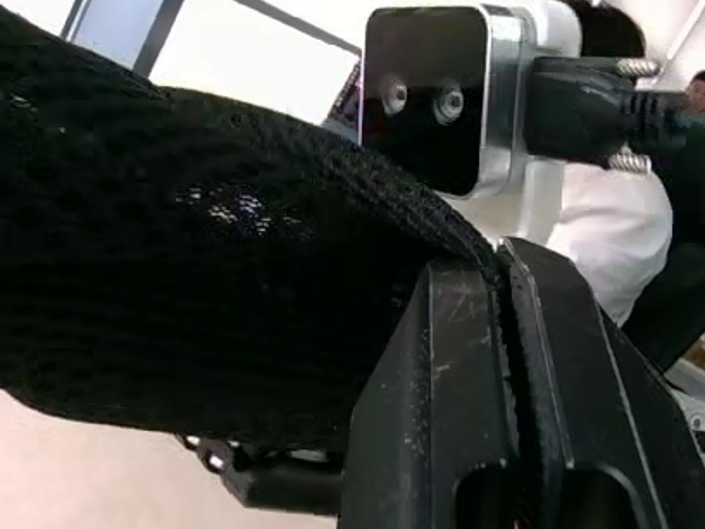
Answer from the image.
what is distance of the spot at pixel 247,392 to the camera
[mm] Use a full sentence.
In camera coordinates, the spot at pixel 247,392 has a depth of 114 mm.

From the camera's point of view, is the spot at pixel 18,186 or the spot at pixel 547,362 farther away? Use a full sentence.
Between the spot at pixel 547,362 and the spot at pixel 18,186, the object deeper in the scene is the spot at pixel 18,186.

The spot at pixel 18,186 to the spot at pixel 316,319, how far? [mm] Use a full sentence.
Going straight from the spot at pixel 18,186 to the spot at pixel 316,319 covers 46 mm.

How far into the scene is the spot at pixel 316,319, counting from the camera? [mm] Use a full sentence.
The photo places the spot at pixel 316,319 at a depth of 108 mm.

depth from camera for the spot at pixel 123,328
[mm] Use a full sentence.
The distance between the lens and the spot at pixel 123,328 is 107 mm.

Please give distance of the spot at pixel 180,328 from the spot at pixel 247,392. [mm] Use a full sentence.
Taking depth into account, the spot at pixel 180,328 and the spot at pixel 247,392 are 16 mm apart.

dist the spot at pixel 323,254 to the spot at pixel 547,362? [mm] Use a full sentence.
Taking depth into account, the spot at pixel 323,254 and the spot at pixel 547,362 are 46 mm apart.

